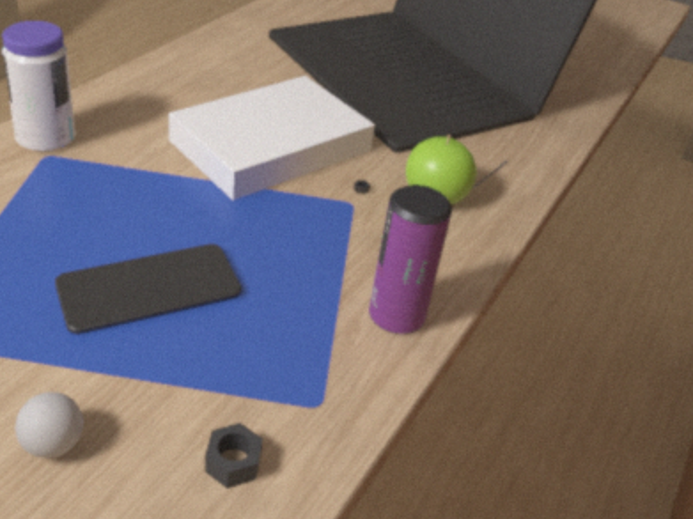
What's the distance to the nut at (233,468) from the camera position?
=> roughly 584mm
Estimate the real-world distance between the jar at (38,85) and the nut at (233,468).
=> roughly 474mm
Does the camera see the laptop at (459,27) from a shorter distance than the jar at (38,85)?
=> no
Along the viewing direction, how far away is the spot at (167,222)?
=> roughly 815mm
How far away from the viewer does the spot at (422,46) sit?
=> roughly 1173mm
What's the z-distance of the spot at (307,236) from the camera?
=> roughly 825mm
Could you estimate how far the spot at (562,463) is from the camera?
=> roughly 1563mm
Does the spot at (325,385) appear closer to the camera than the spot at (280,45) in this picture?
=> yes
